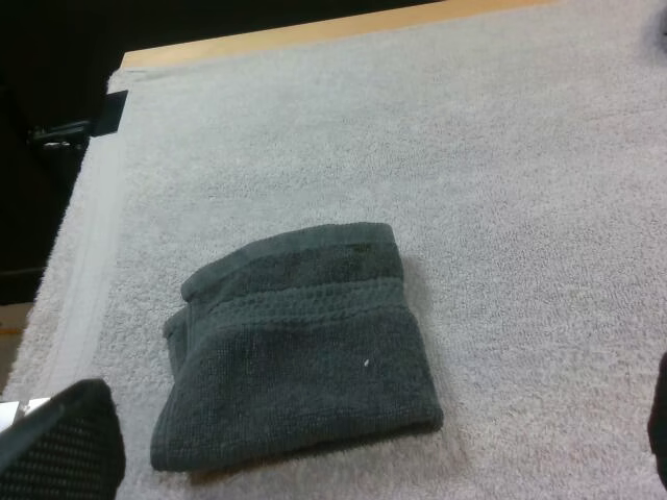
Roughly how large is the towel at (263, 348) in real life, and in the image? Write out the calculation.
Actual size ≈ 14.7 cm
Opposite edges: (171, 366), (414, 321)
Apparent size = √((414 - 171)² + (366 - 321)²) = 247 px
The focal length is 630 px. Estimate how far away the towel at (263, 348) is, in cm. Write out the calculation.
Depth = focal length × actual size / apparent size = 630 × 14.7 / 247 = 37.5 cm
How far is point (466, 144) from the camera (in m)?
0.491
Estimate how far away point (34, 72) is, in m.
0.755
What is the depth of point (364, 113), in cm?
51.6
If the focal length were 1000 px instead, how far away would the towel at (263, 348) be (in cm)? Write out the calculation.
Depth = focal length × actual size / apparent size = 1000 × 14.7 / 247 = 59.5 cm
